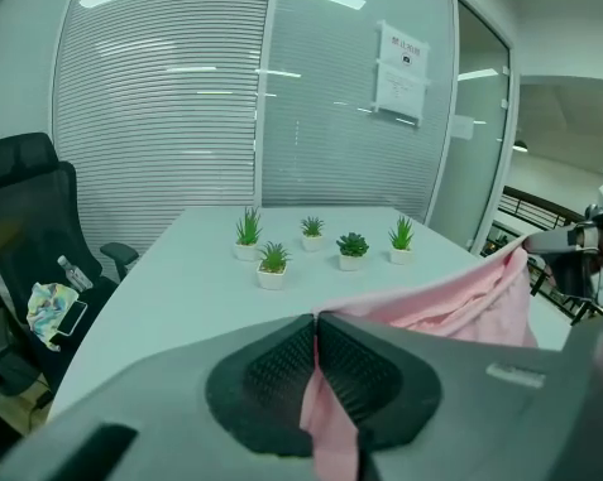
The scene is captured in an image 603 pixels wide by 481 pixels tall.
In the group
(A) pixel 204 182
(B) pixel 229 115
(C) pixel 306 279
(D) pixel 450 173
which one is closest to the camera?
(C) pixel 306 279

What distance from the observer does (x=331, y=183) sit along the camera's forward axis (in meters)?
0.907

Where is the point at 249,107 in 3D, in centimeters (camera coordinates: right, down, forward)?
(-21.9, -54.0, 66.2)

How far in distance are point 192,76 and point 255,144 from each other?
15.58 inches

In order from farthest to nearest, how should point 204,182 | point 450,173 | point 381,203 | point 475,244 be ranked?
1. point 475,244
2. point 450,173
3. point 381,203
4. point 204,182

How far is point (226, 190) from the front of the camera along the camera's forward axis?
0.805m

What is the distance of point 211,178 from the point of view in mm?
765

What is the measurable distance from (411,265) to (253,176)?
0.705 m

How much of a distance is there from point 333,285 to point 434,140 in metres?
1.125

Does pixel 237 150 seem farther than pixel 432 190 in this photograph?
No

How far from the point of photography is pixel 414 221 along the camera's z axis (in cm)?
78.1

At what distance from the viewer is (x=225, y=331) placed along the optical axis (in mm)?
285

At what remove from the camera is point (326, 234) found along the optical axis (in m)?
0.620

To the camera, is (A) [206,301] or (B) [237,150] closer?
(A) [206,301]

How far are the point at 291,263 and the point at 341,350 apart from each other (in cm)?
37.9

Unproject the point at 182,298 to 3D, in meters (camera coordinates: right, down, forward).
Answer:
(-0.228, 0.115, 0.332)

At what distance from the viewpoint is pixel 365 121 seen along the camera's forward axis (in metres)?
0.790

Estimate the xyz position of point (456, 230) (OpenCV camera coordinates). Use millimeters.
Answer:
(1495, -69, 1522)

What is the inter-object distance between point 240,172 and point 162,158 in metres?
0.353

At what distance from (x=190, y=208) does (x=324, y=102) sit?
2.469ft

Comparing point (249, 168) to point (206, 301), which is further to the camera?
point (249, 168)

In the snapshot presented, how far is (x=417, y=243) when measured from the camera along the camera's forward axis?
23.40 inches

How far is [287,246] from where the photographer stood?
1.763 ft
